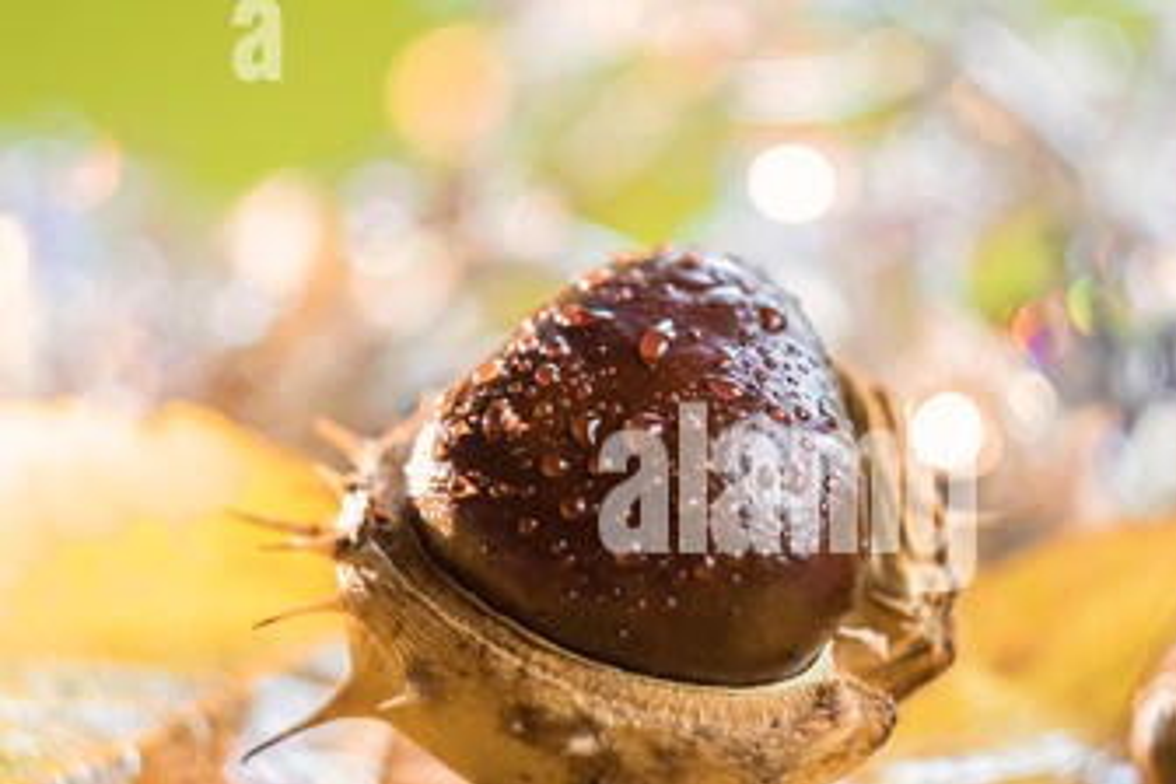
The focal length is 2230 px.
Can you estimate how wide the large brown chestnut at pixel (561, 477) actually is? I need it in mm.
It's about 30mm across.
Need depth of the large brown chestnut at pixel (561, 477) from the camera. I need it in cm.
Estimated at 15.3cm.
